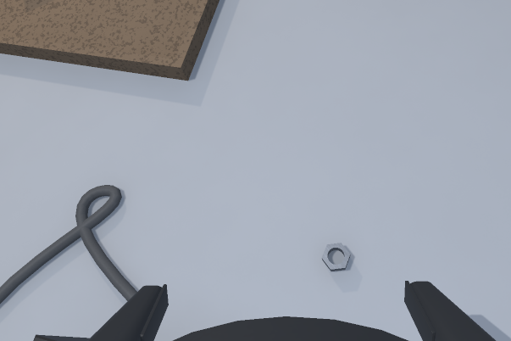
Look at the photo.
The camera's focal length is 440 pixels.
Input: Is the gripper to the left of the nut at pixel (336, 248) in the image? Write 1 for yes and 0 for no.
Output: 1
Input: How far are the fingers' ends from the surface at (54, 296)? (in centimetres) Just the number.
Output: 17.4
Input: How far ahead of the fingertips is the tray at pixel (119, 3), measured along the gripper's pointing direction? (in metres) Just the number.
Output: 0.229
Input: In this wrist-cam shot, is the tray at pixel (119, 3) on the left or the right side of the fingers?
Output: left
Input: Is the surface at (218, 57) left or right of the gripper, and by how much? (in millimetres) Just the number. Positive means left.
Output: 44
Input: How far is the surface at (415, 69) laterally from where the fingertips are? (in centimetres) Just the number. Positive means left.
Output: -8.4
